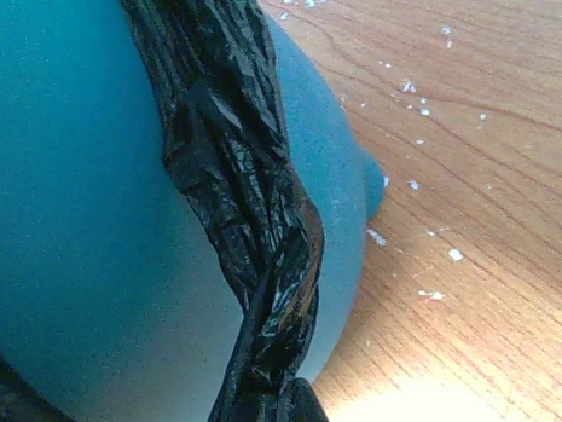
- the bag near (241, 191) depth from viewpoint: 8.8 centimetres
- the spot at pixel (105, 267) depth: 8.7 centimetres
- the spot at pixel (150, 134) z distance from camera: 9.1 centimetres
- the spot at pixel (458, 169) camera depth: 19.0 centimetres
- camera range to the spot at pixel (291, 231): 8.9 centimetres
